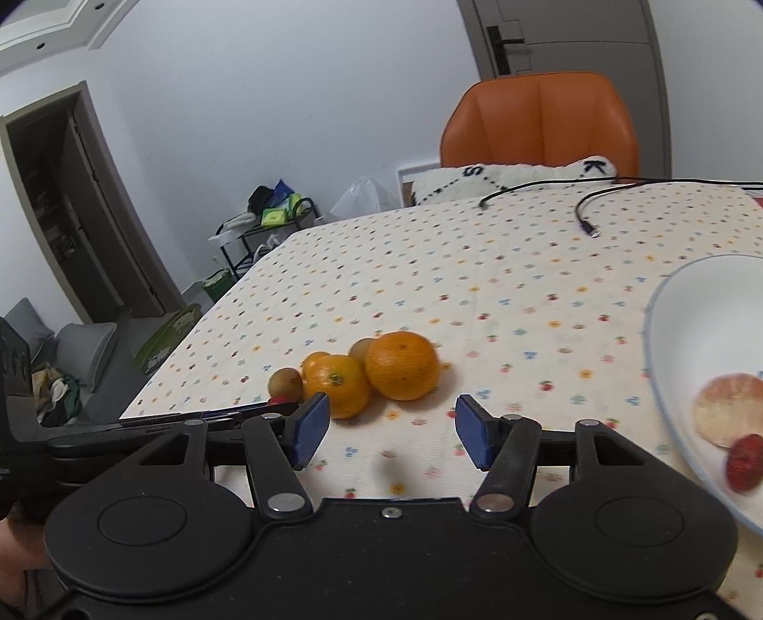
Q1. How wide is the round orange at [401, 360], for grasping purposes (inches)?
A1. 1.6 in

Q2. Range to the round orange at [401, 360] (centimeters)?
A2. 19.3 cm

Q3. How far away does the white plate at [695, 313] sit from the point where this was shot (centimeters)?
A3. 15.8 cm

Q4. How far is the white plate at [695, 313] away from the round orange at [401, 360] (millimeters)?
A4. 185 mm

